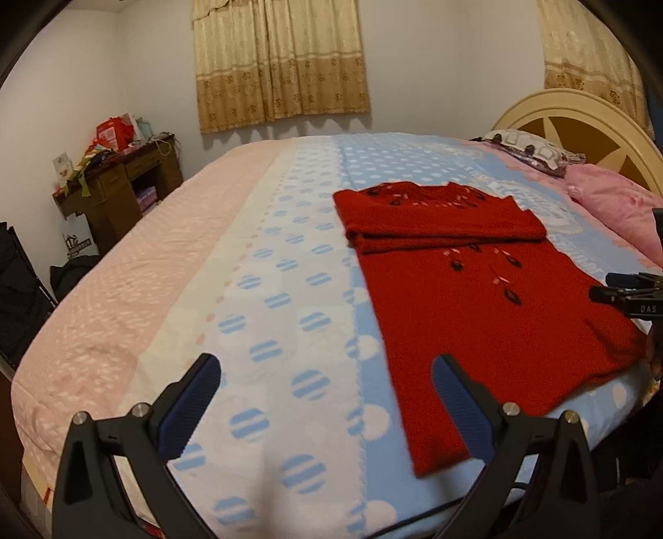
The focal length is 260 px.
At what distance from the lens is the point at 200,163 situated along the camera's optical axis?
2089 millimetres

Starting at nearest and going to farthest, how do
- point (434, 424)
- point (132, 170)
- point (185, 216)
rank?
point (434, 424)
point (185, 216)
point (132, 170)

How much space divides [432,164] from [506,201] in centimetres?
32.6

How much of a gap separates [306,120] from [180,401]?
93.74 inches

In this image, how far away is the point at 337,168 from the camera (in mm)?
677

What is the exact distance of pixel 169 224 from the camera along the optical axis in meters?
0.487

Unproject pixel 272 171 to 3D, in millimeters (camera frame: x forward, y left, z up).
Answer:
(711, 157, 344)

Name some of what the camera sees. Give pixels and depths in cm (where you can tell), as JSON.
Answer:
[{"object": "cream headboard", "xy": [580, 125]}, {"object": "cluttered wooden desk", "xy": [116, 187], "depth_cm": 118.0}, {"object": "sweater", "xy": [477, 315], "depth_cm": 22.4}]

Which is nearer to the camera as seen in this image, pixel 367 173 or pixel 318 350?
pixel 318 350

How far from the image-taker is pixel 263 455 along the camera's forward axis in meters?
0.148

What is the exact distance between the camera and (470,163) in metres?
0.728

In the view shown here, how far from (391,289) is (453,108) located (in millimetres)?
2512

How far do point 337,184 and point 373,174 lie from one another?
0.130 metres

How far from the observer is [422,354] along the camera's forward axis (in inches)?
7.91

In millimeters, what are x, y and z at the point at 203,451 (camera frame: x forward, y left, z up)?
(146, 92, -127)

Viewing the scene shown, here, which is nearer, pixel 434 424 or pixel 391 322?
pixel 434 424

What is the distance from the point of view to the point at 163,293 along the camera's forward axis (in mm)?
299

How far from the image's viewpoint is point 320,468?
14.0 centimetres
